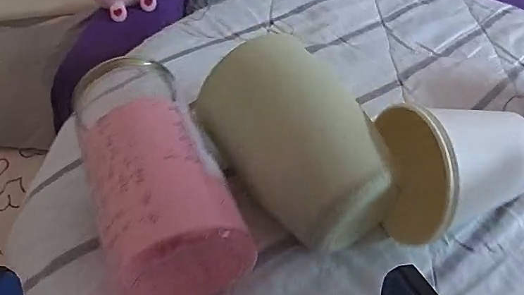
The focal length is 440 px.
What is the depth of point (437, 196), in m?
0.177
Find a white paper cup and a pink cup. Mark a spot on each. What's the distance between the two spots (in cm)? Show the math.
White paper cup: at (460, 165), depth ≈ 17.2 cm
Pink cup: at (175, 235), depth ≈ 16.6 cm
Offset across the image ≈ 13.1 cm
Depth offset = 17.2 − 16.6 = 0.6 cm
Straight-line distance = √(offset across the image² + depth offset²) = √(13.1² + 0.6²) = 13.1 cm
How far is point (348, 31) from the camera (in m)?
0.365
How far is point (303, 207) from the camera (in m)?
0.194
